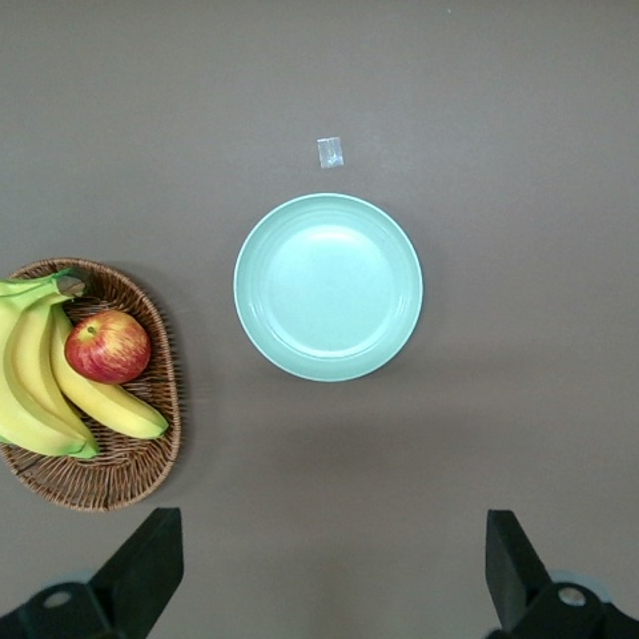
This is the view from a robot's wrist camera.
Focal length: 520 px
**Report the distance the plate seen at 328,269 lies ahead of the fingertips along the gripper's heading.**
About 15.8 in.

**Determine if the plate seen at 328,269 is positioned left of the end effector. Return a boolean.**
True

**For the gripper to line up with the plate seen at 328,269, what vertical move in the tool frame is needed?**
3.4 in up.

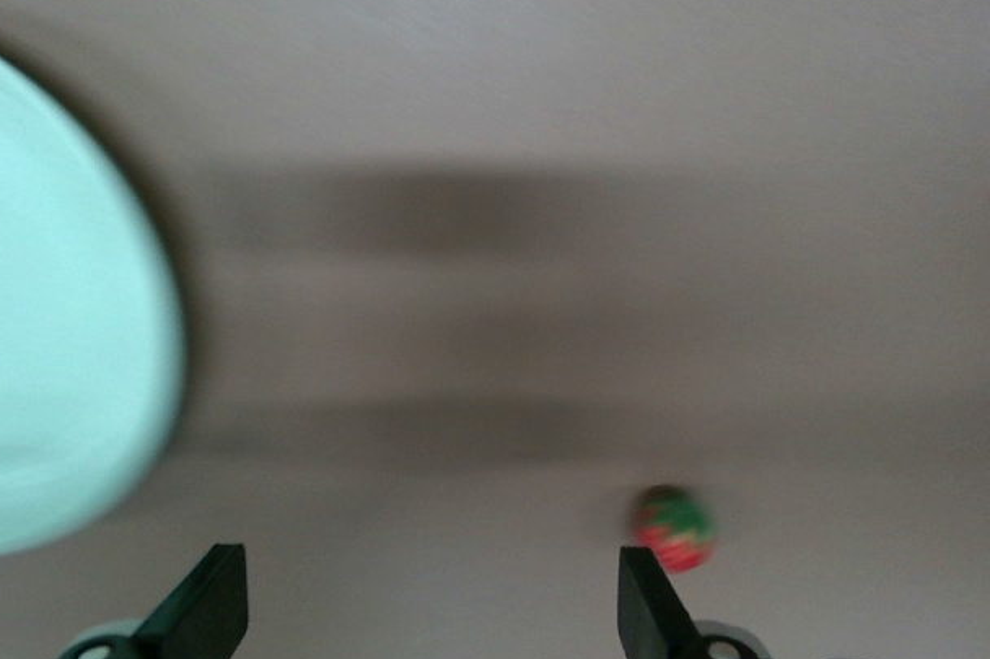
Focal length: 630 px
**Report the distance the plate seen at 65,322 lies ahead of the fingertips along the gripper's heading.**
About 2.7 in.

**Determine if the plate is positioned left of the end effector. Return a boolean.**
True

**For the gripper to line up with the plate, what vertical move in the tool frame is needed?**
2.2 in up.

